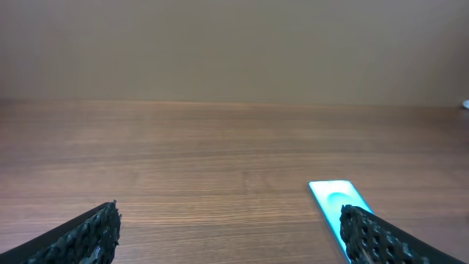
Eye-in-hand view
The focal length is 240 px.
### How much more must the gripper move forward for its fingers to be level with the phone near (335, 193)? No need to be exact.
0.21 meters.

### To get my fingers lined up with the phone near (335, 193), which way and how far do I move sideways? No need to be exact.
Right 0.15 meters.

